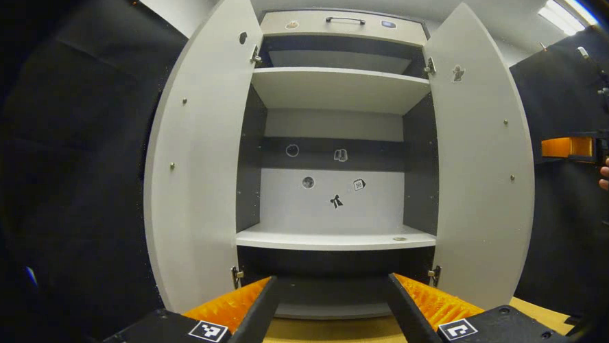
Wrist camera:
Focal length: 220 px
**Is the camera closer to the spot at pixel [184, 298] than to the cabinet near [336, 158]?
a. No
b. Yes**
b

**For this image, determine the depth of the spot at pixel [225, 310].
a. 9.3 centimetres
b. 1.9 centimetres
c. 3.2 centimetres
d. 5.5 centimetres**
a

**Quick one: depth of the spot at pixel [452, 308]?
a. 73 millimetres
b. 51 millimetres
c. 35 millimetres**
a

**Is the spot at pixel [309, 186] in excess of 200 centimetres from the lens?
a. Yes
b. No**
b

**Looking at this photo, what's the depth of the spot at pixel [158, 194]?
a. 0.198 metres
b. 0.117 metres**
a

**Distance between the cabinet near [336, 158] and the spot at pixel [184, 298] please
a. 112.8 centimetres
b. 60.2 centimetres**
b

